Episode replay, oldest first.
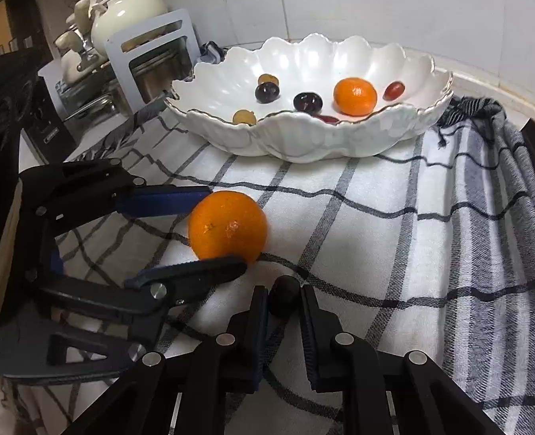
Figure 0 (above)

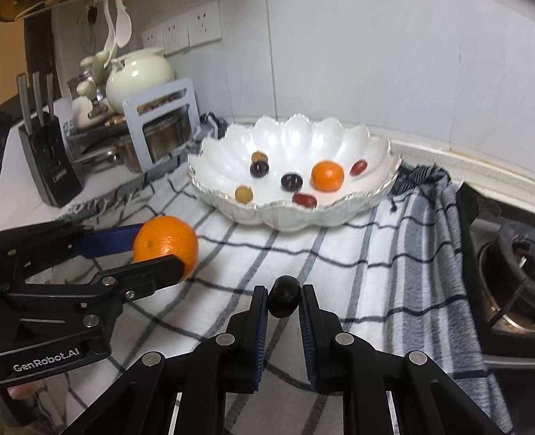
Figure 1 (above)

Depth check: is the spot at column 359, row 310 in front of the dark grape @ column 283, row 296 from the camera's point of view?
No.
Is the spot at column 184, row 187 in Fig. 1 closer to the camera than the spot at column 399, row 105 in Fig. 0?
No.
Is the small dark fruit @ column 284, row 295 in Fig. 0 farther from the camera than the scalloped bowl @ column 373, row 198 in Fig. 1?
No.
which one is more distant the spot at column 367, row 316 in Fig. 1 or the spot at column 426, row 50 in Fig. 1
The spot at column 426, row 50 in Fig. 1.
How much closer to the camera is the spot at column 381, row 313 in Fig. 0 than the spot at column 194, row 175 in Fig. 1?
175 millimetres.
